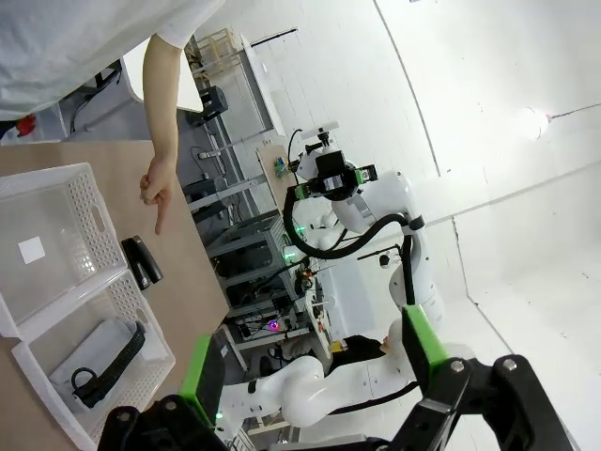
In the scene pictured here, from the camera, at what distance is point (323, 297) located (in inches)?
105.75

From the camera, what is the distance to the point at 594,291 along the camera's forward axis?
9.786 ft

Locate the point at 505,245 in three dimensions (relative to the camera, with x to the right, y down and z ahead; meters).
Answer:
(2.791, 0.205, 4.123)

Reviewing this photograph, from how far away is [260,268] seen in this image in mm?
2779

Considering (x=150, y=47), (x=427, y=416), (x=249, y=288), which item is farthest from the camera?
(x=249, y=288)

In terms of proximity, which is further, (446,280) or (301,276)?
(446,280)

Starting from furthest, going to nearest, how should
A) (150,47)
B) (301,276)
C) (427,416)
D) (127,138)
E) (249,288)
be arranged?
(249,288), (301,276), (127,138), (150,47), (427,416)

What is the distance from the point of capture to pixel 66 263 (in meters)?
0.500

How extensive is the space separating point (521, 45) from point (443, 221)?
2.637 meters

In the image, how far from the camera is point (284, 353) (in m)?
3.260

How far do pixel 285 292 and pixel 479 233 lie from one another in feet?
9.201

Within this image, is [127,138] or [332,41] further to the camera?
[332,41]

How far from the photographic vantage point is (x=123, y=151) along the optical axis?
76.9 centimetres

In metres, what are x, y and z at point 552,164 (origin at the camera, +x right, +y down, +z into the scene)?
(3.395, -0.894, 3.696)

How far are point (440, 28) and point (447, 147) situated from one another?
1.516 metres

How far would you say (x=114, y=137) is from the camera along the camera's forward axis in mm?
2005

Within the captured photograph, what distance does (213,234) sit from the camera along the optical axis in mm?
3074

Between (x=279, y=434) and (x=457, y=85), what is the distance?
4.368 meters

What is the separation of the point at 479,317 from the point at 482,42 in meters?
3.497

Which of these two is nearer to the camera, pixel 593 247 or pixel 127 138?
pixel 127 138

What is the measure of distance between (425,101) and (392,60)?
641 millimetres

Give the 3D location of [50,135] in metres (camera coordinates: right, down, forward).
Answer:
(-1.272, -0.479, 1.337)

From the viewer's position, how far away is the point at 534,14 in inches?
122.29
